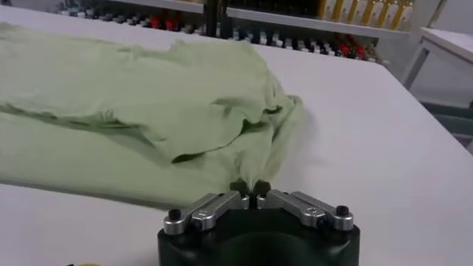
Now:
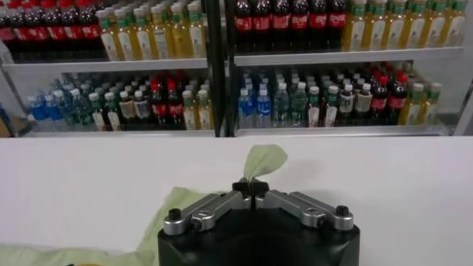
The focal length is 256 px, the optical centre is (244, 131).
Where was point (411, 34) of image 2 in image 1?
[372, 14]
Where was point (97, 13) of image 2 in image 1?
out of view
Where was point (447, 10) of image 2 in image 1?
[401, 0]
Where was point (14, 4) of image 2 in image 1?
out of view
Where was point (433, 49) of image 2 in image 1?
[387, 31]
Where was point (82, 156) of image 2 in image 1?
[115, 31]
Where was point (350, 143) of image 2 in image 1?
[287, 53]
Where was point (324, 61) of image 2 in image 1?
[300, 24]
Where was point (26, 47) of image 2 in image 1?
out of view
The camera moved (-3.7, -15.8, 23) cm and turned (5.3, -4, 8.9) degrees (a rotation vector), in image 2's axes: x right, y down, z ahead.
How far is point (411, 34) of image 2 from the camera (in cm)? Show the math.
In image 1: (372, 14)
Lens distortion: small
Without the rotation = (372, 14) rotated by (-5.3, 4, -8.9) degrees = (371, 19)
Disparity in x = 371 - 411 = -40 px
Pixels from centre = 371 - 244 = 127 px
Depth = (focal length * move right - pixels from centre * move ahead) / disparity = (256 * (-3.7) - 127 * 23) / (-40) = (-947.2 - 2921) / (-40) = -3868.2 / (-40) = 96.7 cm
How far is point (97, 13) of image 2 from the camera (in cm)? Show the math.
In image 1: out of view, so can't triangulate
Depth by eye: about 98.2 cm
